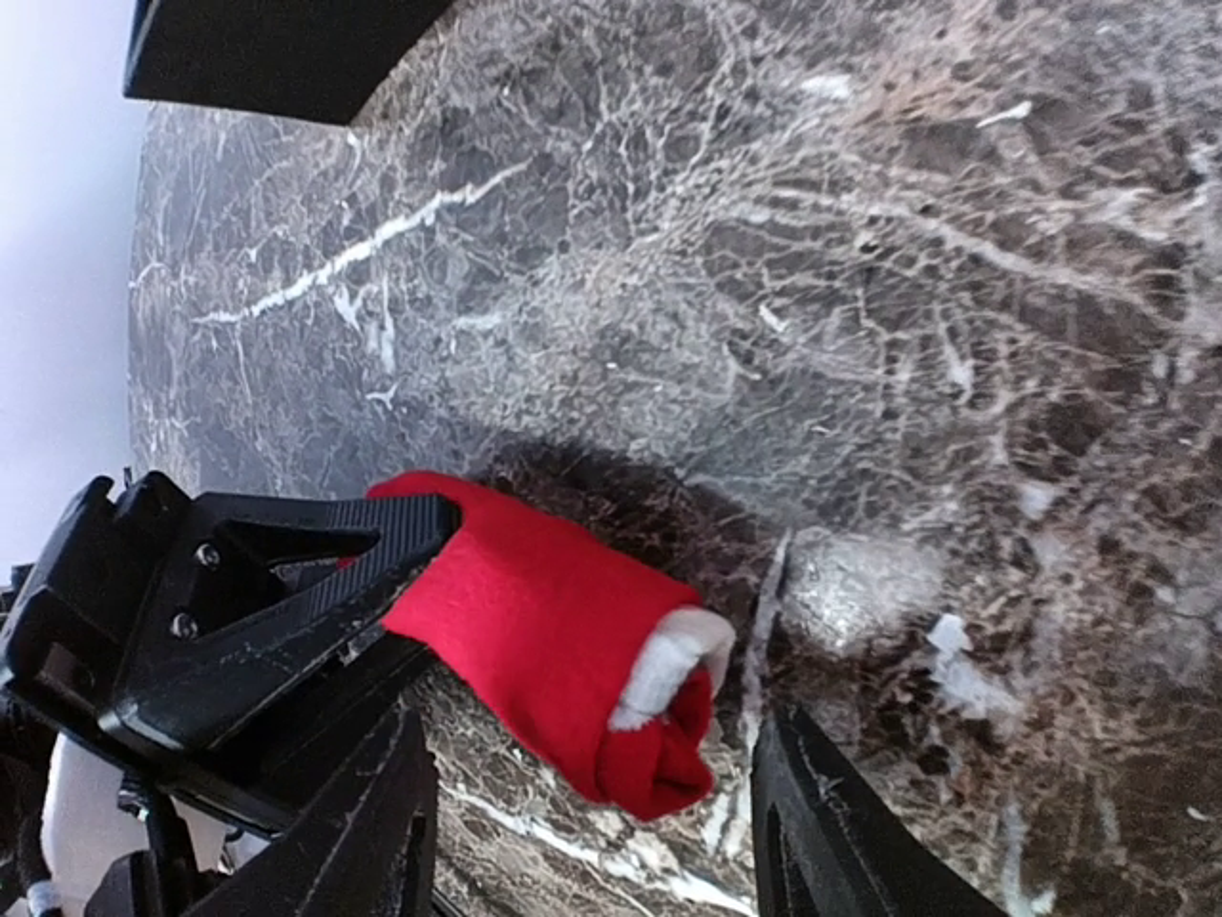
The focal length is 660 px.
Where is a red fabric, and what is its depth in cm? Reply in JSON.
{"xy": [531, 610], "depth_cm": 10.7}
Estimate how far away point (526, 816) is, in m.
0.162
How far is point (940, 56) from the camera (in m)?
0.077
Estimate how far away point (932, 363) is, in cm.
8.6
